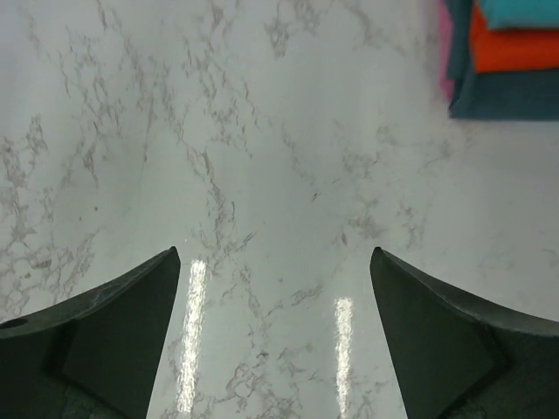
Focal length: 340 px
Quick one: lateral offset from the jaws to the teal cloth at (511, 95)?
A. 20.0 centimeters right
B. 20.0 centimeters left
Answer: A. 20.0 centimeters right
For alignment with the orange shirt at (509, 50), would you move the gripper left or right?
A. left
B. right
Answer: B. right
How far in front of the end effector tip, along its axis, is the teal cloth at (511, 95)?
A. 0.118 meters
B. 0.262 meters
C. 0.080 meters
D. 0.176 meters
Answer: D. 0.176 meters
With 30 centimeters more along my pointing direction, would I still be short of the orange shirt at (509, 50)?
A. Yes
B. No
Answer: B. No
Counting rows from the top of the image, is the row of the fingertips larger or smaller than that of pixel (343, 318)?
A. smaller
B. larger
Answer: A. smaller
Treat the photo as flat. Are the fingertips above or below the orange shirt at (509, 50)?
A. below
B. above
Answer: A. below
